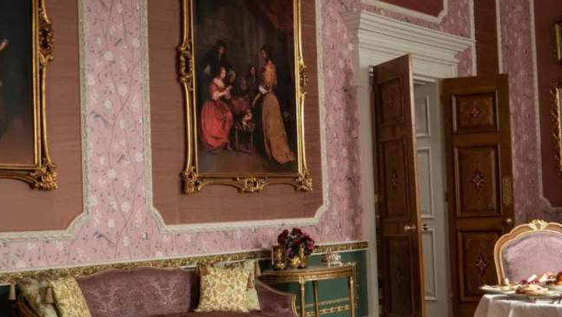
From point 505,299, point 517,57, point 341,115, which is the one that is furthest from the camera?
point 517,57

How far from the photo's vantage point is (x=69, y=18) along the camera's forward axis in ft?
17.8

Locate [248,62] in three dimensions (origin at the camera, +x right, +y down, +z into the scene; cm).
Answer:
(-24, -72, 642)

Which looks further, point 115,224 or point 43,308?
point 115,224

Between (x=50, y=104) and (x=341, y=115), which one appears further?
(x=341, y=115)

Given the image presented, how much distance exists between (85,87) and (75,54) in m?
0.21

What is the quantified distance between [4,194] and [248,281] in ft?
5.57

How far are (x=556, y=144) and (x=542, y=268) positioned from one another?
5.30 metres

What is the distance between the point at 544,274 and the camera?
3.82 metres

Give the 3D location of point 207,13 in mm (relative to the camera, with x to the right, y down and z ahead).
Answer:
(-529, -1050, 6190)

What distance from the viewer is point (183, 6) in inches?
238

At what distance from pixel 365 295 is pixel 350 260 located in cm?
37

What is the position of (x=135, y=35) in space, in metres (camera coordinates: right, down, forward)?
(-0.98, -0.83, 5.77)

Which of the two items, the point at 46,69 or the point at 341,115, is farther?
the point at 341,115

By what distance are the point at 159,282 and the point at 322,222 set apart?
183cm

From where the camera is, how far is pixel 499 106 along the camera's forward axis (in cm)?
791

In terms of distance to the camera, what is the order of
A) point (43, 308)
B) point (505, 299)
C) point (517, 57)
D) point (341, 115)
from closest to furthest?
1. point (505, 299)
2. point (43, 308)
3. point (341, 115)
4. point (517, 57)

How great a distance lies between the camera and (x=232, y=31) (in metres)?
6.34

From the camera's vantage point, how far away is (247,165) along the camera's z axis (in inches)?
251

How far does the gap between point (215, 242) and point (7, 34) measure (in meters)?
2.03

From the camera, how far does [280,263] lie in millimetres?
6329

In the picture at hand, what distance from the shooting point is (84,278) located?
5195 mm

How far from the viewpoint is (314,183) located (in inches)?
274
